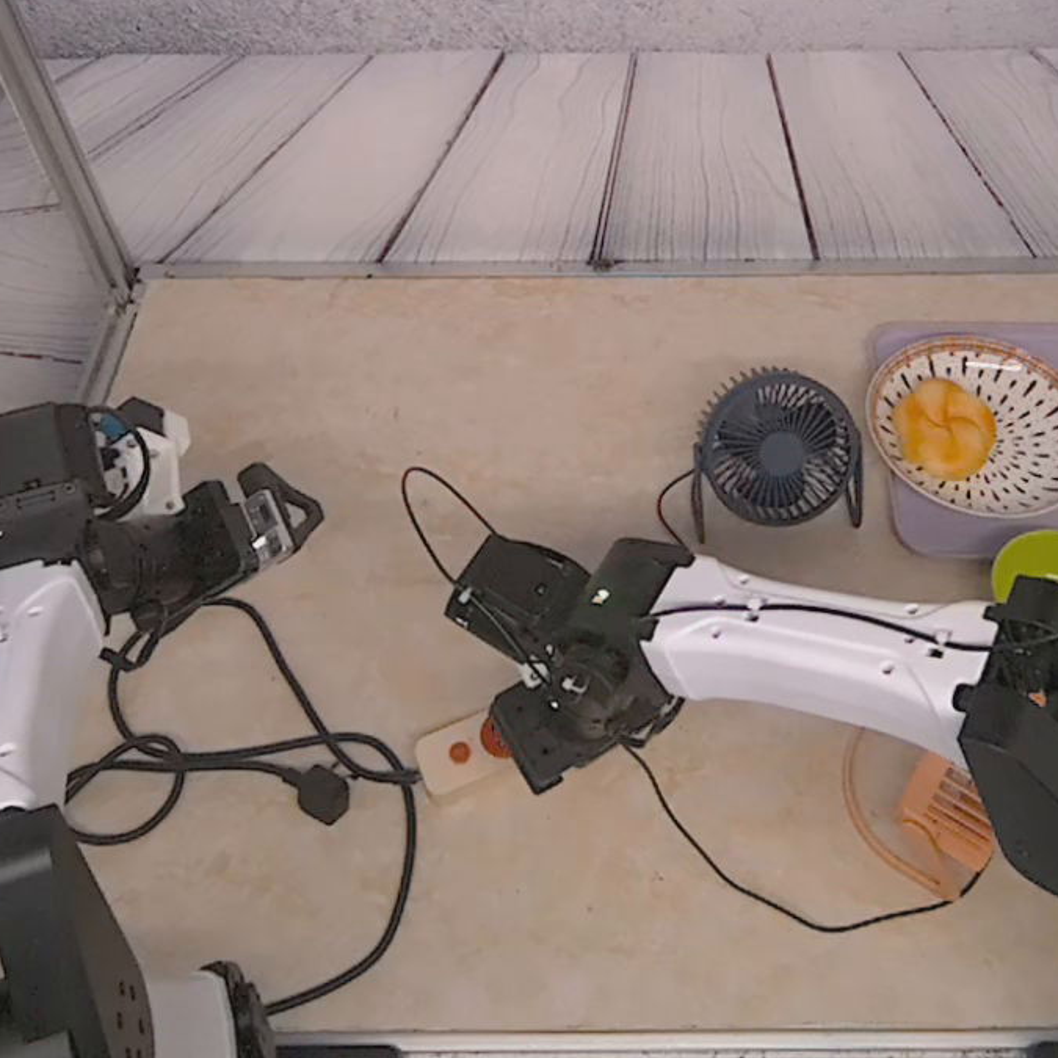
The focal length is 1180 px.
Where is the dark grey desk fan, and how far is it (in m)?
(807, 414), 0.970 m
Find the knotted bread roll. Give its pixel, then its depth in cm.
(945, 430), 104.9 cm
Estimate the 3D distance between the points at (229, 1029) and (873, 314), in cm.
84.2
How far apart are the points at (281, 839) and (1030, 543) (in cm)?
62.7
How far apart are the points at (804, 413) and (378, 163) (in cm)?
50.0
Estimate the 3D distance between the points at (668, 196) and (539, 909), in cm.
66.9
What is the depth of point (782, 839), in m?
0.859
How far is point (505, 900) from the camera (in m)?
0.838
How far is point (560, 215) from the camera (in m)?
1.220
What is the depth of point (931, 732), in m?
0.526
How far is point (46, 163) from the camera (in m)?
1.131
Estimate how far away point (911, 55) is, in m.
1.079
